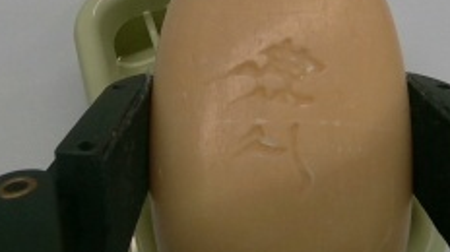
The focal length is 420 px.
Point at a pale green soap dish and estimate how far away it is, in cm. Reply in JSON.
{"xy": [121, 16], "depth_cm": 14.8}
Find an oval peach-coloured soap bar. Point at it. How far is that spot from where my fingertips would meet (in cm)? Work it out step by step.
Where the fingertips would meet: pixel (266, 107), depth: about 11.4 cm
Oval peach-coloured soap bar: pixel (280, 123), depth: about 7.7 cm
Ahead = object depth - fingertip depth = 7.7 - 11.4 = -3.7 cm
Right of the fingertips: about -0.1 cm
Down from the fingertips: about 0.0 cm
Distance = sqrt(ahead^2 + right^2 + down^2) = sqrt((-3.7)^2 + (-0.1)^2 + 0.0^2) = 3.7 cm
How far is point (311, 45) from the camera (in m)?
0.081
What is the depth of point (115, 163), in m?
0.071
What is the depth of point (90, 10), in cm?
14.1
